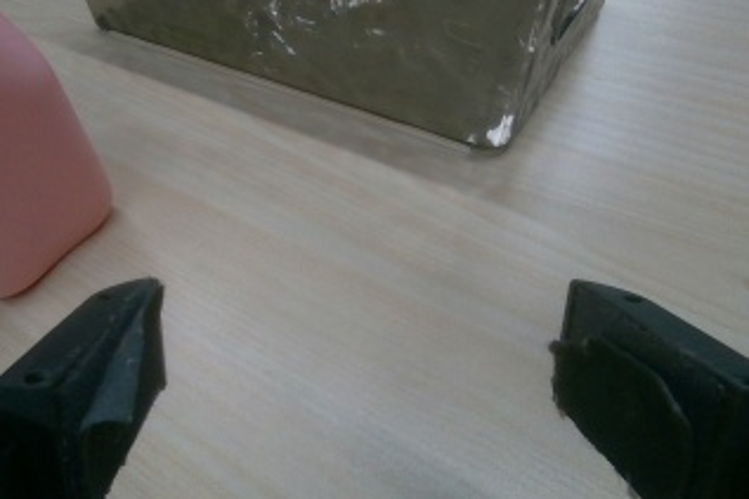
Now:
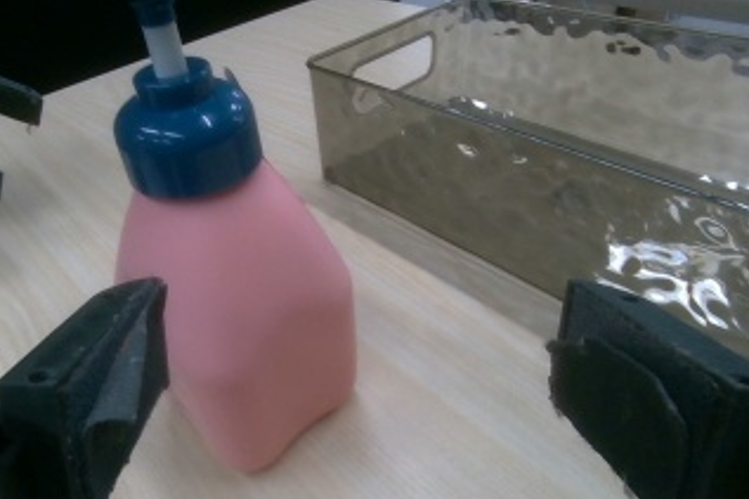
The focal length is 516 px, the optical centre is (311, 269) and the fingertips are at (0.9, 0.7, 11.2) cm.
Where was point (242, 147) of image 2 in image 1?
out of view
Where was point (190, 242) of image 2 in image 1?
out of view
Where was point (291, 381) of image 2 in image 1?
[9, 187]
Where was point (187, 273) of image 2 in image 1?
out of view
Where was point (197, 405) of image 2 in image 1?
out of view
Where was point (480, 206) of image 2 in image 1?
[252, 24]
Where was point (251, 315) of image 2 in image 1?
out of view
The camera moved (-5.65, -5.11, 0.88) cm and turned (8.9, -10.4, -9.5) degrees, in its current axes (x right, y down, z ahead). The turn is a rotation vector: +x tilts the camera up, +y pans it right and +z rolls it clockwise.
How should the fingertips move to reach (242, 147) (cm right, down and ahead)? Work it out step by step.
In image 1: out of view, so can't triangulate
Depth by eye ≈ 13.3 cm
Right of the camera = (x - centre x) * depth / focal length = (242 - 311) * 13.3 / 516 = -1.8 cm
Down from the camera = (y - centre y) * depth / focal length = (147 - 269) * 13.3 / 516 = -3.1 cm
Offset = (right, down, depth) - fingertips = (-1.8, -3.1, 13.3) - (0.9, 0.7, 11.2) = (-2.7, -3.8, 2.1) cm
Between the fingers? no
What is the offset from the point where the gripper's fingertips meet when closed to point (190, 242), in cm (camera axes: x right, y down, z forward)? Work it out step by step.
In image 1: out of view, so can't triangulate
Depth by eye ≈ 13.7 cm
Right of the camera = (x - centre x) * depth / focal length = (190 - 311) * 13.7 / 516 = -3.2 cm
Down from the camera = (y - centre y) * depth / focal length = (242 - 269) * 13.7 / 516 = -0.7 cm
Offset = (right, down, depth) - fingertips = (-3.2, -0.7, 13.7) - (0.9, 0.7, 11.2) = (-4.1, -1.4, 2.5) cm
Between the fingers? no
